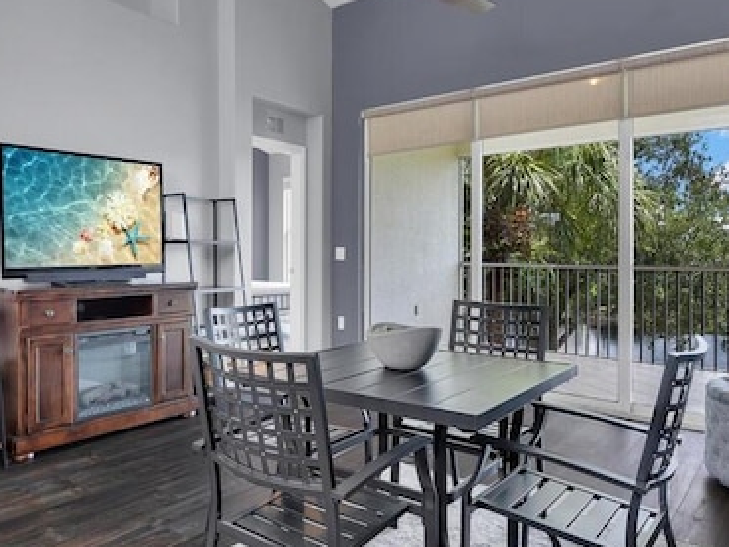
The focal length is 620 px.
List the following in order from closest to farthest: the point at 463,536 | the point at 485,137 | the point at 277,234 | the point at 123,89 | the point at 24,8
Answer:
the point at 463,536 → the point at 24,8 → the point at 123,89 → the point at 485,137 → the point at 277,234

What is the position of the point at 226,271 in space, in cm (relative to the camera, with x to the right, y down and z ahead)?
(-118, -2, 507)

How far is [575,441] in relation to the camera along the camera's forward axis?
3.98 m

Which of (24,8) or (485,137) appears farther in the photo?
(485,137)

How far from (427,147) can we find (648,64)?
173cm

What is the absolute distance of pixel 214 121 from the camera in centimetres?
503

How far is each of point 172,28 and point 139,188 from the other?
52.8 inches

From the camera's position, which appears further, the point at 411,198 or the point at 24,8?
the point at 411,198

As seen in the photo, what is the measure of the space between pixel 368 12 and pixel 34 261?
377 centimetres

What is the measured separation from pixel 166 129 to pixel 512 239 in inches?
116

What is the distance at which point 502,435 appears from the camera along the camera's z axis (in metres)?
2.52

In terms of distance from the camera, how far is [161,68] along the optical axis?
14.9 ft

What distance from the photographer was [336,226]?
5981mm

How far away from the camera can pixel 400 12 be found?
215 inches

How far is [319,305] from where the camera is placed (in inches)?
234

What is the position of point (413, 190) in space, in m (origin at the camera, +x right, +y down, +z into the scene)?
(0.42, -0.76, 5.76)

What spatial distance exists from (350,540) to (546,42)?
416cm

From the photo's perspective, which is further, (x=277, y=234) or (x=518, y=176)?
(x=277, y=234)

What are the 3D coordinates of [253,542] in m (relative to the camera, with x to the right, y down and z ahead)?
(-0.31, 0.73, 1.67)

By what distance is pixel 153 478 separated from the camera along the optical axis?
310cm

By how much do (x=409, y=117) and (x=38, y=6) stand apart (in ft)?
10.2

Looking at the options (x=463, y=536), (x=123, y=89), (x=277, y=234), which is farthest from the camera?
(x=277, y=234)

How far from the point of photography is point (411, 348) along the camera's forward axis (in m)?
2.27
